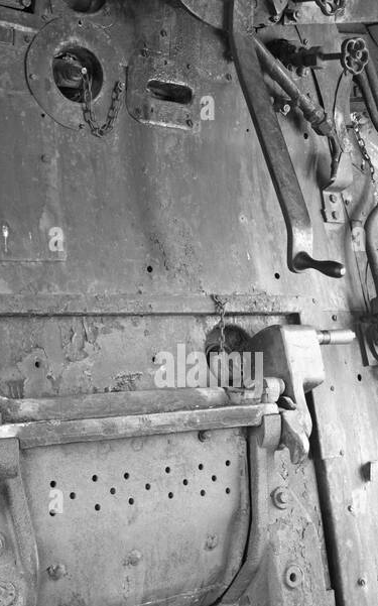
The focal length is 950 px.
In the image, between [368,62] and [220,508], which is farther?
[368,62]

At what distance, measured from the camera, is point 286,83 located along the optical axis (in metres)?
3.23

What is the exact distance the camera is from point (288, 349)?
9.95ft

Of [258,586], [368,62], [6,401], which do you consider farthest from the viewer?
[368,62]

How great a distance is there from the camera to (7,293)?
102 inches

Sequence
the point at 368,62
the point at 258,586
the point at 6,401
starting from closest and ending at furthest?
the point at 6,401 → the point at 258,586 → the point at 368,62

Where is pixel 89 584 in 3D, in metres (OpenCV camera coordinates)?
(-0.28, 0.79, 2.60)

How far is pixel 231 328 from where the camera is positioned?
121 inches

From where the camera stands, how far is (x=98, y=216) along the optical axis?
2.84m

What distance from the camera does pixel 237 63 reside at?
3.07m

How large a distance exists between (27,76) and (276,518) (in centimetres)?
150

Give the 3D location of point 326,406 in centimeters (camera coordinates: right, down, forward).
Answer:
(47, 36, 324)

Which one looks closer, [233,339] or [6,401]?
[6,401]

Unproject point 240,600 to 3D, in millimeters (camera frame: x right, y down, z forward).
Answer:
(162, 936, 2917)

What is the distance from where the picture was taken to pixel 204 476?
112 inches

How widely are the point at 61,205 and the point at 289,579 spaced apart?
1.32 metres

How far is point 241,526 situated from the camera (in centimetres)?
291

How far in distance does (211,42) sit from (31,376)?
4.29ft

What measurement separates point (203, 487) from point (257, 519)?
213mm

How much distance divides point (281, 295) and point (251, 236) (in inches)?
8.8

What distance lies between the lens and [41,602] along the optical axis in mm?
2532

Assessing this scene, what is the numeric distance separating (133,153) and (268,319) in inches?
27.4
